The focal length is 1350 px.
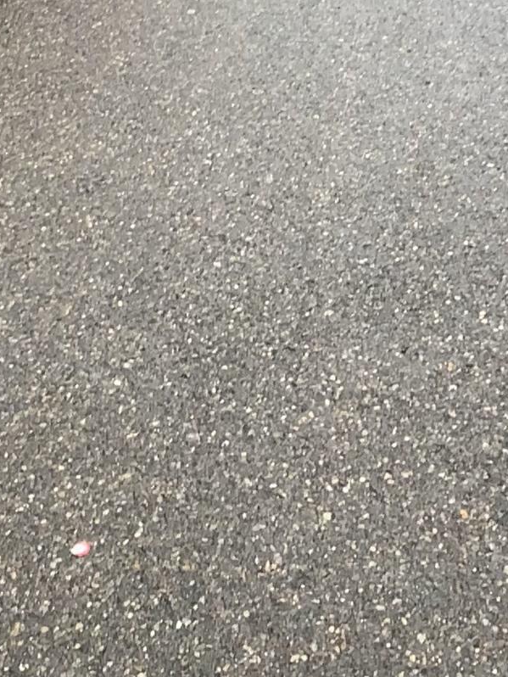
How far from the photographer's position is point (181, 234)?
3.28 meters

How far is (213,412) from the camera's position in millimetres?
2649

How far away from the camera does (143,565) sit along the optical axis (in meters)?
2.28

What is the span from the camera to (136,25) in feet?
14.9

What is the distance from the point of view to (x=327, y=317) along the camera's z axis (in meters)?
2.95

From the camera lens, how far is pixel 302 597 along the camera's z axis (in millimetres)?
2207

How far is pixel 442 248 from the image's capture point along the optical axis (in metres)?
3.24

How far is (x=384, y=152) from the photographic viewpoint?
3.71 m
